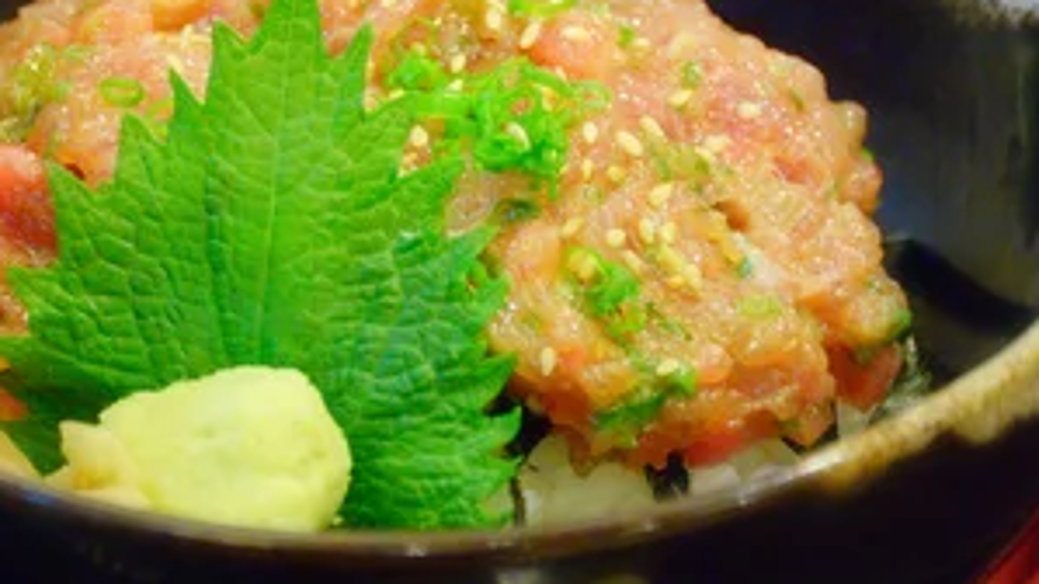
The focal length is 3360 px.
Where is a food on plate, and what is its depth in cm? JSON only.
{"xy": [383, 238], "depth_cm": 34.8}
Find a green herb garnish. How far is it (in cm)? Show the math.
Position in the image: (283, 269)
Edges: (123, 158), (512, 457)
Size in pixels = √((512 − 123)² + (457 − 158)²) = 491 px
Actual size ≈ 5.0 cm
Depth = focal length × actual size ÷ size in pixels = 3360 × 5.0 ÷ 491 = 34.2 cm
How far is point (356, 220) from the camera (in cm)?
34.8
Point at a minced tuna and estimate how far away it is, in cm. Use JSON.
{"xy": [571, 175], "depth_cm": 36.9}
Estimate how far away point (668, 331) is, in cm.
35.9
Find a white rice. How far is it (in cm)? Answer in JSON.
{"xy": [543, 474], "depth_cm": 36.8}
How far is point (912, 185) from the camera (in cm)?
40.7
